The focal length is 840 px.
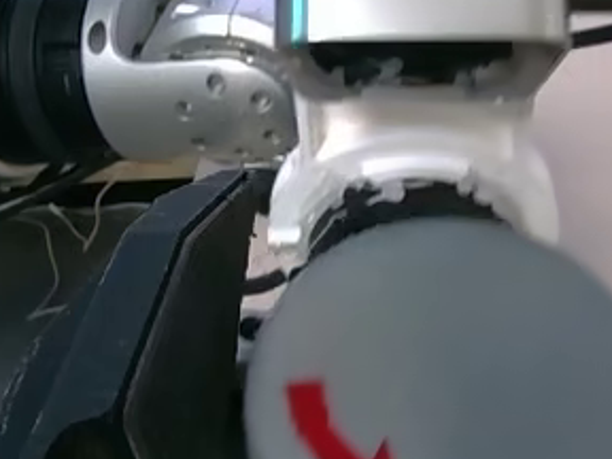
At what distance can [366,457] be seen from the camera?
0.339 ft

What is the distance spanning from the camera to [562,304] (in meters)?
0.112

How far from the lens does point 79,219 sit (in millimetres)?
1431

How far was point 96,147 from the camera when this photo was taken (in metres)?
0.252

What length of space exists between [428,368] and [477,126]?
0.221 ft

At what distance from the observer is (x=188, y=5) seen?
0.741ft

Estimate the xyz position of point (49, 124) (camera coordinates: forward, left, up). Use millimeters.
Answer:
(243, 70, 30)

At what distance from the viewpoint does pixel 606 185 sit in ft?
1.280

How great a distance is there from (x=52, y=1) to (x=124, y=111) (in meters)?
0.037

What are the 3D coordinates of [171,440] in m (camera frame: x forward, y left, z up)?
(0.092, 0.014, -0.022)

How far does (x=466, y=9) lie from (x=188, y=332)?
0.072 metres

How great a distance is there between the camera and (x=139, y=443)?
0.084 m

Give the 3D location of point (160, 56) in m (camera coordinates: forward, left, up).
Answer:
(0.225, 0.038, 0.046)

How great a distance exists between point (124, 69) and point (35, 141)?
0.041 metres

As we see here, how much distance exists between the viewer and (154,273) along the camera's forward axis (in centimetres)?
9.8

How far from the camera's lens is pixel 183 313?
98 millimetres
